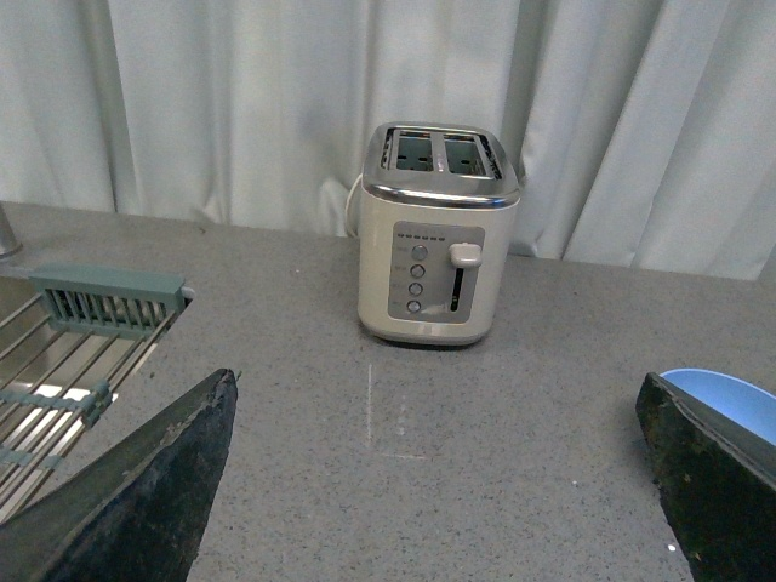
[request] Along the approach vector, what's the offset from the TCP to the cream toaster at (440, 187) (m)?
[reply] 0.351
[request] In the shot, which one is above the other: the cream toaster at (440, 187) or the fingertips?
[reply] The cream toaster at (440, 187)
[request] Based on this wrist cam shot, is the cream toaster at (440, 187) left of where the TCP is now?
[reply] No
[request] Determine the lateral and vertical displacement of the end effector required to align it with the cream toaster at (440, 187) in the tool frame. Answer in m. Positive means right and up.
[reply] (0.039, -0.066)
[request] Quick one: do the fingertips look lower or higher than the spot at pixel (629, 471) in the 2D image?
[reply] Higher
